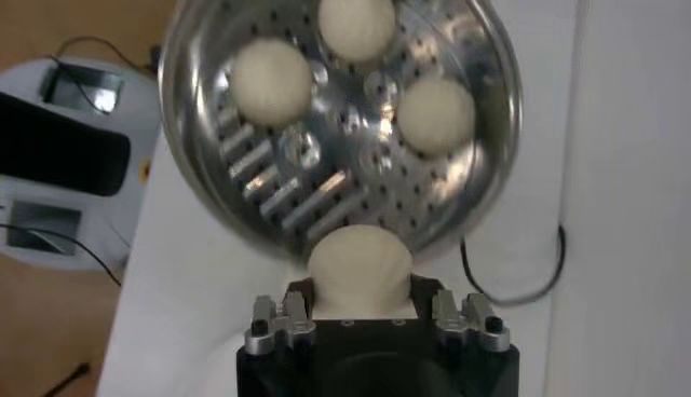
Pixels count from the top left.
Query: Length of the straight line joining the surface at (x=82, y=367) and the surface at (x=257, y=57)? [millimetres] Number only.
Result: 1219
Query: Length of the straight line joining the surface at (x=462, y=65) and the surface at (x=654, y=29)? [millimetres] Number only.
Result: 487
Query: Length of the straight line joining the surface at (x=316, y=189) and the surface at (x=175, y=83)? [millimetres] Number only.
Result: 149
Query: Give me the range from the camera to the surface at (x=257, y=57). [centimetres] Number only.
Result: 30.7
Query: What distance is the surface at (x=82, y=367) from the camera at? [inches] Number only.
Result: 42.0
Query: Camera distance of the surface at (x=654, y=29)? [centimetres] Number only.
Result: 58.1
